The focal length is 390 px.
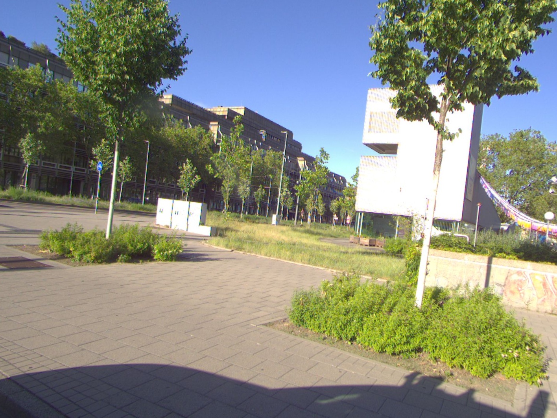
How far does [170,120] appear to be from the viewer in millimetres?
9837

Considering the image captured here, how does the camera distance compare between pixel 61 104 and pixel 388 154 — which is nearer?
pixel 388 154

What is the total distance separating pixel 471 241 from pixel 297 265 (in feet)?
24.4

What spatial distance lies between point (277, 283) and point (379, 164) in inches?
1134

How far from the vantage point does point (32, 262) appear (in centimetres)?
753

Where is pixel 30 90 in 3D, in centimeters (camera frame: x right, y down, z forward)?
(-3253, -1497, 5583)

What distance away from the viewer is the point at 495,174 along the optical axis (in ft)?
234

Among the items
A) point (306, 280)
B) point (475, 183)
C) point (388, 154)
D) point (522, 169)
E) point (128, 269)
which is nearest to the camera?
point (128, 269)

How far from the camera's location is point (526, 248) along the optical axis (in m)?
13.5

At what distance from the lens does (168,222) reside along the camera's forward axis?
20.6m

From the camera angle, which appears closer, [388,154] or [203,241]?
[203,241]

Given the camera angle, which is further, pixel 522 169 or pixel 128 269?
pixel 522 169

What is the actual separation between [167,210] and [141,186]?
211 ft

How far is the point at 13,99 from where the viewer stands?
54527 millimetres

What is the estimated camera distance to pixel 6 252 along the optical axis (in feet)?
27.6

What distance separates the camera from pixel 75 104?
2199 inches

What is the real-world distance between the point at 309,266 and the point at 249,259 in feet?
5.25

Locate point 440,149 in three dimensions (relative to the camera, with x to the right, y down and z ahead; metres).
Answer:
(2.19, -0.77, 5.07)

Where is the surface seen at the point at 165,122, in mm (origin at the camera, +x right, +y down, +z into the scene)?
(-2698, -2004, 9805)

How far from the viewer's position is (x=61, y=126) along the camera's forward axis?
5359cm

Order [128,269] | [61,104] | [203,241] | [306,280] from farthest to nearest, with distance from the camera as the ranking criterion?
[61,104] > [203,241] > [306,280] > [128,269]

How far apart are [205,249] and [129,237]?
3297 mm

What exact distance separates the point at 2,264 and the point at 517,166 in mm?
72212
